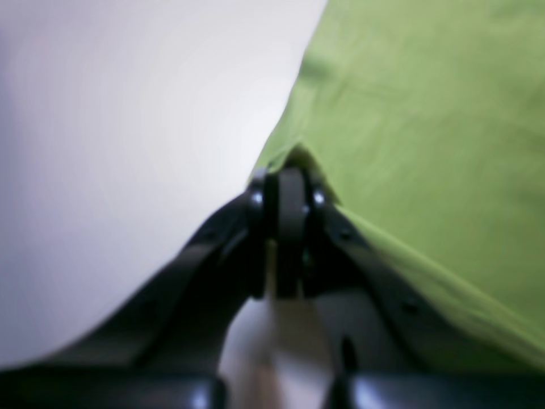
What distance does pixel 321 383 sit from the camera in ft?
0.49

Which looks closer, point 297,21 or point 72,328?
point 72,328

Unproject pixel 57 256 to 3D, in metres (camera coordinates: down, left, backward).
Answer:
(0.032, 0.132, -0.191)

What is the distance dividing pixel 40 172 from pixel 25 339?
10.9cm

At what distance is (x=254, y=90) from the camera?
0.743 ft

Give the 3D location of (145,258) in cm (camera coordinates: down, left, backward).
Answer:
(3.2, 7.6, -18.5)

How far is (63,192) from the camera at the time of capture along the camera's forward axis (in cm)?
20.8

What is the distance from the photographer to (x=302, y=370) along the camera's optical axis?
0.15 m

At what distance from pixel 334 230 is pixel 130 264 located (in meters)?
0.14

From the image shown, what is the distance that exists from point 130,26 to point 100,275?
0.686ft

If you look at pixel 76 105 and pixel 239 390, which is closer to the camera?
pixel 239 390

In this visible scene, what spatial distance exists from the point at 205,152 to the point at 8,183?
0.14 m

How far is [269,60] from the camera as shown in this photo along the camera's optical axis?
0.774ft

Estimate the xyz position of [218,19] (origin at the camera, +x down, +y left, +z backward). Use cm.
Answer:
(-15.3, 4.4, -25.6)

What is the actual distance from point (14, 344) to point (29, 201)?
0.09m

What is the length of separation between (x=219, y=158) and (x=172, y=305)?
156 millimetres

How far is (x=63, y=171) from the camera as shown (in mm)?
215

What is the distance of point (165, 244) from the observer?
18.8 centimetres

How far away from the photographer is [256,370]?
154 millimetres

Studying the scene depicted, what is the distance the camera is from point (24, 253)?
193 millimetres

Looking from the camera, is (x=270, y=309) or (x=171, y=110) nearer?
(x=270, y=309)
